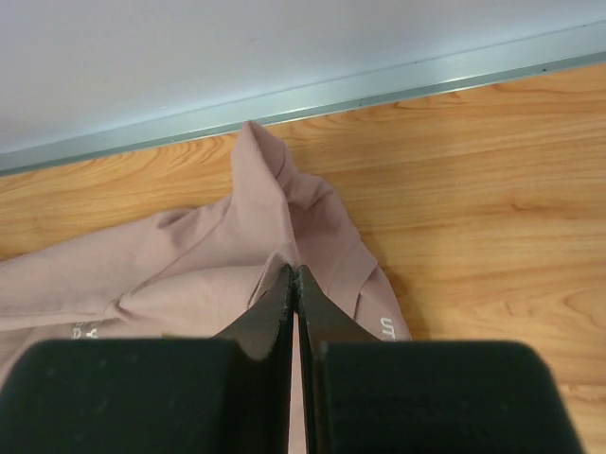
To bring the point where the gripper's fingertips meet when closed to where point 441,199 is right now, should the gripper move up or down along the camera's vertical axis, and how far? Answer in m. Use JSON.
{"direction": "up", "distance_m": 0.039}

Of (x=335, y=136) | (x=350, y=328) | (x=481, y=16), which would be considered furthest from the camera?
(x=335, y=136)

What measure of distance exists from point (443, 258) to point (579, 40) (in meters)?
0.173

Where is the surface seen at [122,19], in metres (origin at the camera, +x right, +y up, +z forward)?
(-0.108, 0.127, 0.223)

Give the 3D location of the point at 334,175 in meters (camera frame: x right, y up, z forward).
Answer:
(0.028, 0.039, 0.290)

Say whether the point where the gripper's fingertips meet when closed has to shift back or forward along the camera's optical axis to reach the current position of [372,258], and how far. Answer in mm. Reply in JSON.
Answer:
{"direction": "forward", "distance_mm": 109}

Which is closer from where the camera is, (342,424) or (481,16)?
(342,424)

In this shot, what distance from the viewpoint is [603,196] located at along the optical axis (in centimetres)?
22.6

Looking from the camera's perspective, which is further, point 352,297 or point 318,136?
point 318,136

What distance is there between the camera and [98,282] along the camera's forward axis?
1.144ft

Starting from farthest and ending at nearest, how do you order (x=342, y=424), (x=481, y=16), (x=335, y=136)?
1. (x=335, y=136)
2. (x=481, y=16)
3. (x=342, y=424)

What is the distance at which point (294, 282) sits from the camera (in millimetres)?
126

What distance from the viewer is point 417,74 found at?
0.278 m

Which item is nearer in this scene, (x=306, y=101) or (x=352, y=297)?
(x=352, y=297)

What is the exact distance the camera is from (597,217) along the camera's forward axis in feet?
0.740

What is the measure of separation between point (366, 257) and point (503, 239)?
9.1cm

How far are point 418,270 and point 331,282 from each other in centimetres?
6.3

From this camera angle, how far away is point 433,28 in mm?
244

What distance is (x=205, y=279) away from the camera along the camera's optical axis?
28.3 cm

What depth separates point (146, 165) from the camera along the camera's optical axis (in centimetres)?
36.0

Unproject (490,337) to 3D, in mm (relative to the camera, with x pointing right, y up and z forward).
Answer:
(127, -74, 241)

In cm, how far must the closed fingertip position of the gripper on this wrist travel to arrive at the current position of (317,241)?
12.2

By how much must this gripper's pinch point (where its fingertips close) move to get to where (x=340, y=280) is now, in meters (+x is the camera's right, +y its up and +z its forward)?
(0.030, -0.018, 0.105)

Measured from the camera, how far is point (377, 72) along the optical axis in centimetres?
28.8

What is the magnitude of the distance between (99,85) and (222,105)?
0.101m

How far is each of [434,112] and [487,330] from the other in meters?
0.157

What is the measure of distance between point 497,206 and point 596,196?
5.6 cm
